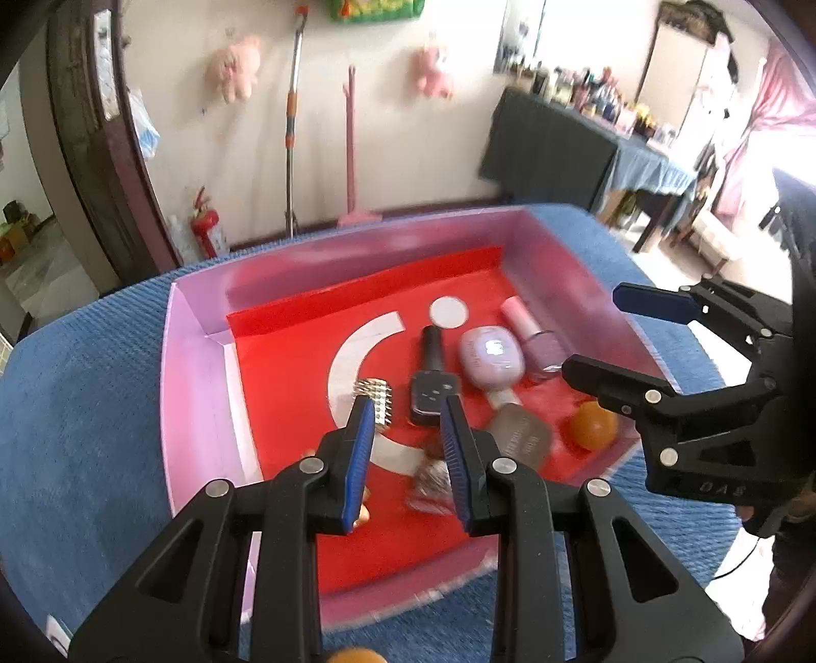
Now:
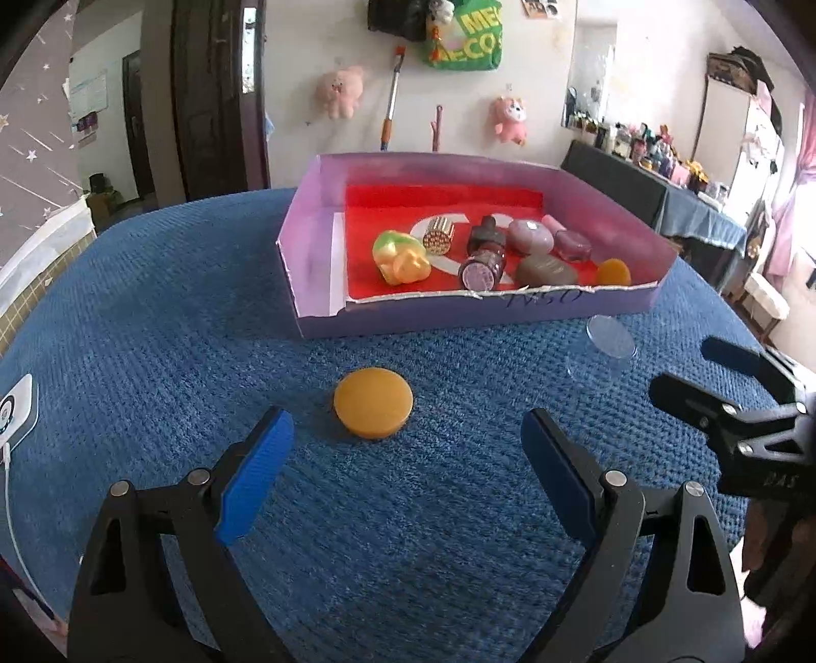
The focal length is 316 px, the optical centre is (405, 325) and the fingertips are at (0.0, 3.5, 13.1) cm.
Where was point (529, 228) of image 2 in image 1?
[490, 357]
